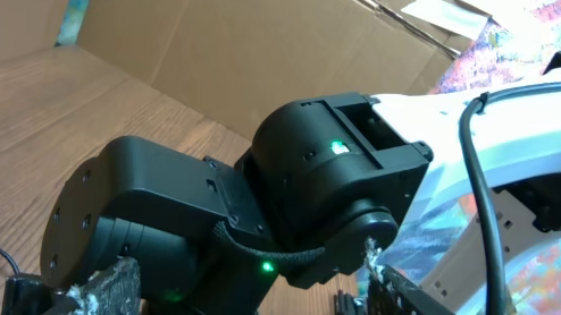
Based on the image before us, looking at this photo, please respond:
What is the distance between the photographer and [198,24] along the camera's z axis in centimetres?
84.0

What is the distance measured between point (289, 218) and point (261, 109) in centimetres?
76.5

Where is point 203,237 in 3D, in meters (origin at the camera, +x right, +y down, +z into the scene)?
(-0.035, 0.036, 0.167)

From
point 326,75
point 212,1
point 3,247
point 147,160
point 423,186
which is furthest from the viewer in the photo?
point 326,75

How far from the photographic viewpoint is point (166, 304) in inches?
7.69

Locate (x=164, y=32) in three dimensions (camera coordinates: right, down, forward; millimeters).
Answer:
(-276, -298, 852)

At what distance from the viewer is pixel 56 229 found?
0.162m

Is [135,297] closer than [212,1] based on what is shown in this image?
Yes

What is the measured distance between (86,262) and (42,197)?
42.5 cm

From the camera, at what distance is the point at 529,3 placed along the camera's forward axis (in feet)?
2.626

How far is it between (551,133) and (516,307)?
1197 millimetres

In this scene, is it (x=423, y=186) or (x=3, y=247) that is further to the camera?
(x=3, y=247)

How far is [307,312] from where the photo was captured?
589mm

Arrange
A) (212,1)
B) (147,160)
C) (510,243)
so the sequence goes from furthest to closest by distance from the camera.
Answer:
(212,1)
(510,243)
(147,160)

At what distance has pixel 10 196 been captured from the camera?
1.507ft

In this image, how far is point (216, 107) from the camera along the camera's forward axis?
929 mm

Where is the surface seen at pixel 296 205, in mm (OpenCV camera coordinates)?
(7, 22, 171)

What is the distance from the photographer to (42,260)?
0.528ft

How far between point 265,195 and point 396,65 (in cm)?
75.5

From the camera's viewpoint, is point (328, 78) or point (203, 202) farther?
point (328, 78)

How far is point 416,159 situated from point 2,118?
24.91 inches

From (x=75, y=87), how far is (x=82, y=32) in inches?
8.83

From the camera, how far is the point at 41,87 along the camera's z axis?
66.6 centimetres
